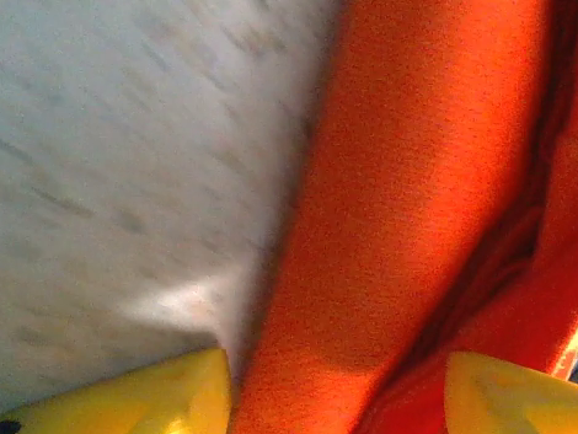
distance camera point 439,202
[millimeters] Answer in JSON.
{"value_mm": 90}
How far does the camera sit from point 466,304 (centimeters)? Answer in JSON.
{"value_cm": 11}
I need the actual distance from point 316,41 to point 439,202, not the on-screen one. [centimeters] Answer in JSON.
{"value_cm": 4}
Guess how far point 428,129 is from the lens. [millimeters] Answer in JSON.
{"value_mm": 84}
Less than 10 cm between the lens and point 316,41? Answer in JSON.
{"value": true}
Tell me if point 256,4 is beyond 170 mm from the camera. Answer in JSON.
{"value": false}
